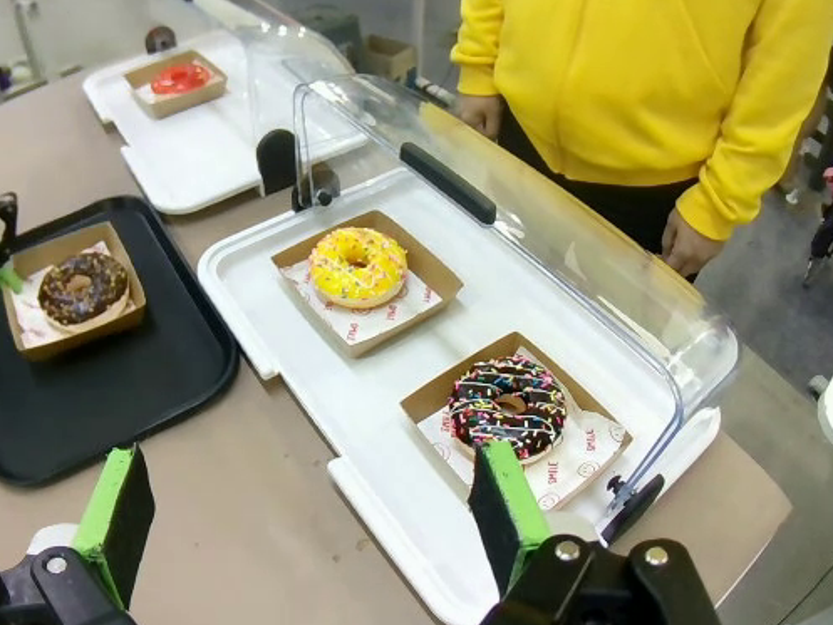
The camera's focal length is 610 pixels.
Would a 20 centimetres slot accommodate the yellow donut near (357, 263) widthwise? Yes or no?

yes

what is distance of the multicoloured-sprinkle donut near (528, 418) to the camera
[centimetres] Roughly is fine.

44

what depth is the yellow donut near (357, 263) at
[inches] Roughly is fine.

23

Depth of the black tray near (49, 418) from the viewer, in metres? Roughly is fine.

0.50

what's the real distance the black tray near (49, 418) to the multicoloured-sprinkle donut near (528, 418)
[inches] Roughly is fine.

16

